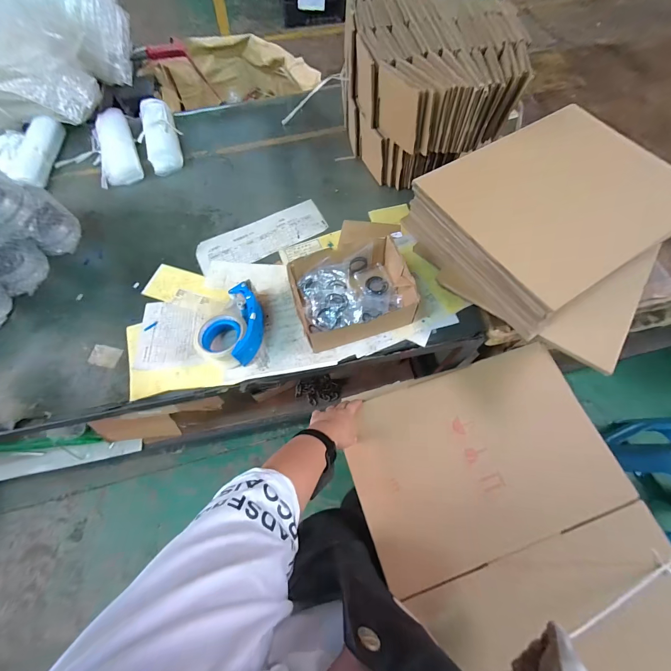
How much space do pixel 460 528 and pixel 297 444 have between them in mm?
366

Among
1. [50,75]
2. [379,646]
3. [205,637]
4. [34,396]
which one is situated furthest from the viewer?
[50,75]

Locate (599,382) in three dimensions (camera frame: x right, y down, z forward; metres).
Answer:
(1.077, 0.190, 1.256)

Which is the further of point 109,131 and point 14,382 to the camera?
point 109,131

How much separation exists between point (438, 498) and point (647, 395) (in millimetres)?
1211

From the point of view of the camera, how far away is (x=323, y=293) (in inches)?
23.71

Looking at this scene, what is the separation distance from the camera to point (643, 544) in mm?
541

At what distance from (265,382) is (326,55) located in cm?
224.9

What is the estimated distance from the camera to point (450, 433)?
62.3 cm

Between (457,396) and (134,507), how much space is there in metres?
1.371

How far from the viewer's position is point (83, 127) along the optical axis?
82.8 cm

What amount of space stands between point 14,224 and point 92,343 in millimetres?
258

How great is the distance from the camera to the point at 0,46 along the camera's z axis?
0.649 meters

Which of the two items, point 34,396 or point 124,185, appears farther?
point 124,185

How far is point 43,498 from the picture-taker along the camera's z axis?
1.227 m

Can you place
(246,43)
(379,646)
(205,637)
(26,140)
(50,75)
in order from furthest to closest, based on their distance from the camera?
(246,43) > (26,140) > (50,75) > (379,646) > (205,637)

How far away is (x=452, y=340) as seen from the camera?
1.911 ft

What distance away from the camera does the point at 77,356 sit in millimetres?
587

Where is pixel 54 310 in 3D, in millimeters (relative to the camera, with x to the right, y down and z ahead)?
(-584, -51, 639)

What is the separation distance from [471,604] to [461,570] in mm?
44

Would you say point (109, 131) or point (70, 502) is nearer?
point (109, 131)

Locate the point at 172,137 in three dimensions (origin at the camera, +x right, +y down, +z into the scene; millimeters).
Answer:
(-404, -491, 762)

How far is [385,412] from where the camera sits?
2.085 feet
